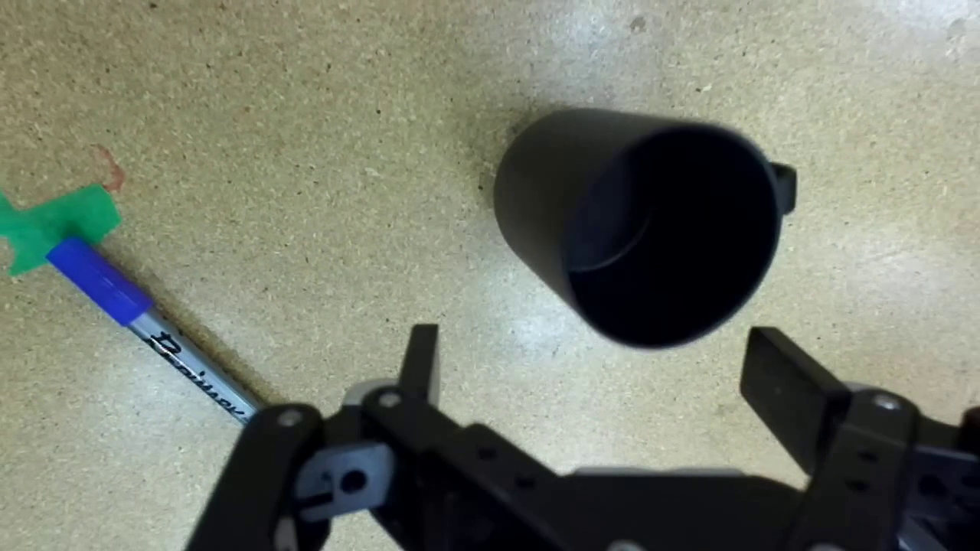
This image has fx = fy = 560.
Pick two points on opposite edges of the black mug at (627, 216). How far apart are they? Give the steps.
True size ~ 12.3 cm
Edges: (501, 164), (764, 273)
Apparent size = sqrt((764 - 501)**2 + (273 - 164)**2) = 285 px
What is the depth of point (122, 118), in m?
0.242
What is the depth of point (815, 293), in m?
0.343
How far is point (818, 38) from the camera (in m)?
0.278
